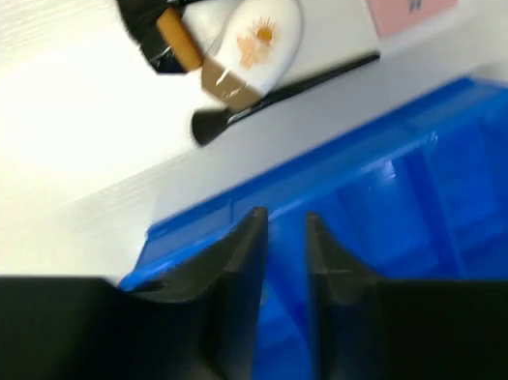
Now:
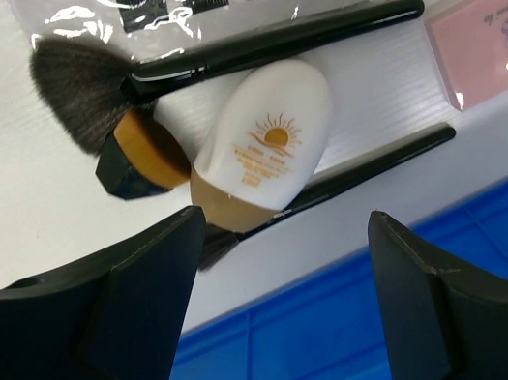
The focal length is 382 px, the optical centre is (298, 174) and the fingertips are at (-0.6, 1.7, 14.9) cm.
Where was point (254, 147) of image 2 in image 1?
[250, 38]
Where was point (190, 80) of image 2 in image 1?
out of view
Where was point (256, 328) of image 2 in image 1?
[238, 199]
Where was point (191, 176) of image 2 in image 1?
[204, 61]
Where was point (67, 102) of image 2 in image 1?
out of view
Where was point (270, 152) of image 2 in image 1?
[260, 43]
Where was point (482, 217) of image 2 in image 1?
[400, 118]
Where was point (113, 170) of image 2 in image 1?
[154, 46]
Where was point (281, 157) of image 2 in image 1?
[267, 48]
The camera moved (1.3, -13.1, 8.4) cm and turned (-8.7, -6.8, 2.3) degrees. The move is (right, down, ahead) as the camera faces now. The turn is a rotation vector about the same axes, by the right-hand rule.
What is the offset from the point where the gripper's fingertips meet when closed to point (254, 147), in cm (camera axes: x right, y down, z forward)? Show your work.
In image 1: (250, 38)
Lens distortion: small
Without the rotation = (250, 38) rotated by (8.7, 6.8, -2.3) degrees = (287, -29)
Parallax in y = -29 - 147 = -176 px
Pixels from centre = -29 - 174 = -203 px
Depth = (focal length * move down - pixels from centre * move ahead) / parallax = (382 * (-13.1) - (-203) * 8.4) / (-176) = (-5004.2 - (-1705.2)) / (-176) = -3299 / (-176) = 18.7 cm
Right of the camera = (x - centre x) * depth / focal length = (254 - 298) * 18.7 / 382 = -2.2 cm
Down from the camera = (y - centre y) * depth / focal length = (147 - 174) * 18.7 / 382 = -1.3 cm
Offset = (right, down, depth) - fingertips = (-2.2, -1.3, 18.7) - (-0.6, 1.7, 14.9) = (-1.6, -3.0, 3.8) cm
Between the fingers? no
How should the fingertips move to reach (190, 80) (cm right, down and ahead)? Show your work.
In image 1: out of view, so can't triangulate
Estimated depth ≈ 18.5 cm
Right of the camera = (x - centre x) * depth / focal length = (190 - 298) * 18.5 / 382 = -5.2 cm
Down from the camera = (y - centre y) * depth / focal length = (80 - 174) * 18.5 / 382 = -4.6 cm
Offset = (right, down, depth) - fingertips = (-5.2, -4.6, 18.5) - (-0.6, 1.7, 14.9) = (-4.6, -6.3, 3.6) cm
Between the fingers? no
